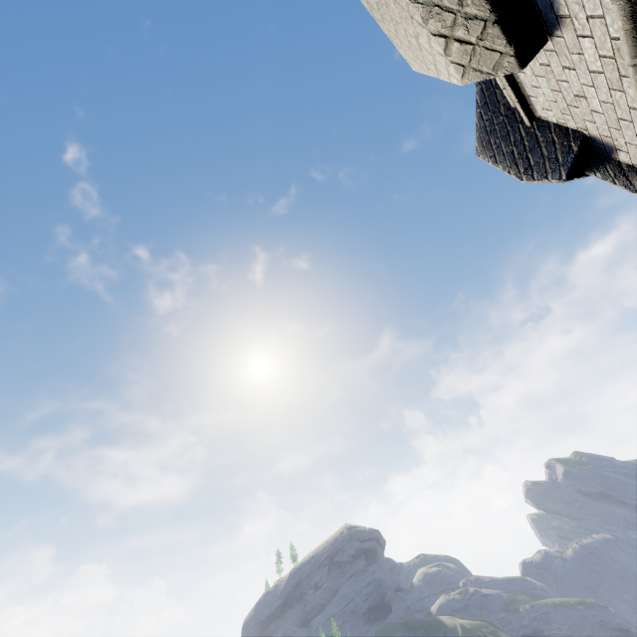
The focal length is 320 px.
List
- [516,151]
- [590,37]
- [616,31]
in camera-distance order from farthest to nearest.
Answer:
1. [516,151]
2. [590,37]
3. [616,31]

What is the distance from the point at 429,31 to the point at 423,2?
11.3 inches

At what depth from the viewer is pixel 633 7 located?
2035 mm

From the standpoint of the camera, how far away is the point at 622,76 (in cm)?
258

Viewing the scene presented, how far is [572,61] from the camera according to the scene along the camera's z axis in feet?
9.37

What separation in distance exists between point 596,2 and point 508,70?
853mm

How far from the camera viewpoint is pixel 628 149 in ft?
10.8

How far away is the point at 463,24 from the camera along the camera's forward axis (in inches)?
112

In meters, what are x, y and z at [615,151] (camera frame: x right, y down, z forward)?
(3.26, -1.83, 3.50)

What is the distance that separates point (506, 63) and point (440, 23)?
2.35ft

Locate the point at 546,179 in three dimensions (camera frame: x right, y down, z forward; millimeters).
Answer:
(3034, -1844, 4230)

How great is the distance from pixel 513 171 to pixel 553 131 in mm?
770

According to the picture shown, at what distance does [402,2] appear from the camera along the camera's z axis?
9.73 ft

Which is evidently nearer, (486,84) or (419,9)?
(419,9)

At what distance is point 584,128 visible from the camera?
3.57m

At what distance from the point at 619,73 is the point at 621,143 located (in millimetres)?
1029

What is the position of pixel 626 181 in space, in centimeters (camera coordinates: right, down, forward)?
(345, -153, 356)

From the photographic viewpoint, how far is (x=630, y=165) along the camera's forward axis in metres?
3.49

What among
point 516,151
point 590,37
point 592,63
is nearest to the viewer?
point 590,37

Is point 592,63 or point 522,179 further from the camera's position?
point 522,179

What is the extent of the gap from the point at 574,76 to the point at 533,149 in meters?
1.40

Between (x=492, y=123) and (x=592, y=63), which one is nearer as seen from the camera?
(x=592, y=63)

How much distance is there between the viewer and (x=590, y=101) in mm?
3115
